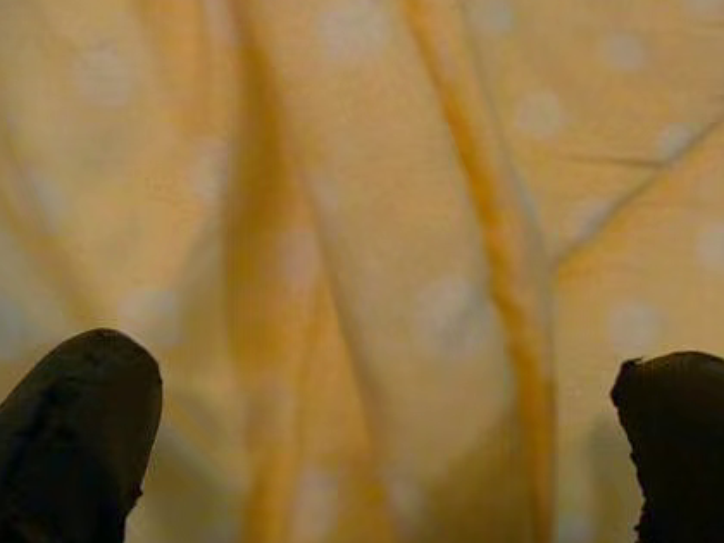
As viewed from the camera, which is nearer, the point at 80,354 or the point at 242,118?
the point at 80,354

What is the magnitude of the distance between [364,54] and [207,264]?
4.2 centimetres

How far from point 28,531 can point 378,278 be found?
0.07 metres

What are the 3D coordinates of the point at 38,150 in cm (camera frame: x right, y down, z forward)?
(-5.1, -1.9, 11.0)

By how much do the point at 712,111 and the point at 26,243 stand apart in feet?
0.45

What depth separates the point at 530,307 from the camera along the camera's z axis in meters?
0.12

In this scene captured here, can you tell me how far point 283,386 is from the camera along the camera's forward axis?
11.8cm

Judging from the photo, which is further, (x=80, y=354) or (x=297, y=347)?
(x=297, y=347)

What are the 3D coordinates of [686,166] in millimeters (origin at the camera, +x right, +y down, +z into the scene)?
(66, -21, 147)

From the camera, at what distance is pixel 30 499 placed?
0.204 ft

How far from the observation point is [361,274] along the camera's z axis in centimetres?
11.4

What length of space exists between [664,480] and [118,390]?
7.0 cm

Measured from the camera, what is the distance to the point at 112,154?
11.5cm

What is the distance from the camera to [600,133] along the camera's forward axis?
0.475ft

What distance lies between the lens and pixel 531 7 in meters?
0.15

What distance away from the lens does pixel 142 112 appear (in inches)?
4.60

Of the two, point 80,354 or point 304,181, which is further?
point 304,181

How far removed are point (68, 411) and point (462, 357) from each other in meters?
0.06

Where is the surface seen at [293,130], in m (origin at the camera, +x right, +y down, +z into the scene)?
(-0.011, -0.022, 0.114)

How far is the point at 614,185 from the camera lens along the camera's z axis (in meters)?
0.14
